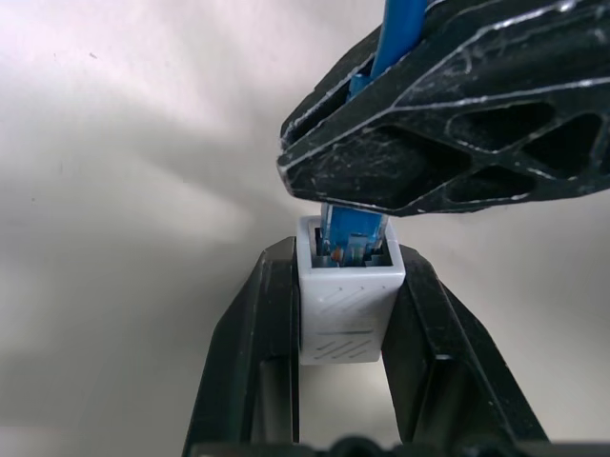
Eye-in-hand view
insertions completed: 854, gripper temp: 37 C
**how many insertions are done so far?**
854 insertions have been completed.

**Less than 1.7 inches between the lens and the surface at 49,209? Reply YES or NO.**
NO

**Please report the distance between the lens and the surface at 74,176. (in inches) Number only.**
3.7

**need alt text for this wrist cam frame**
Black gripper jaws hold a white square connector while another black tool brings a blue cable to its opening.

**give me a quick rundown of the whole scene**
Two black jaws at the bottom grip a small white housing with an open top. A second black gripper with triangular cutouts comes in from the upper right, with a blue cable whose clear-tipped plug sits in the opening. The background is a plain, pale grey surface with soft shadows.

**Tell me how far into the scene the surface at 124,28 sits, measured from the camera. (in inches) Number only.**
4.1

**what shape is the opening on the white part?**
Roughly square

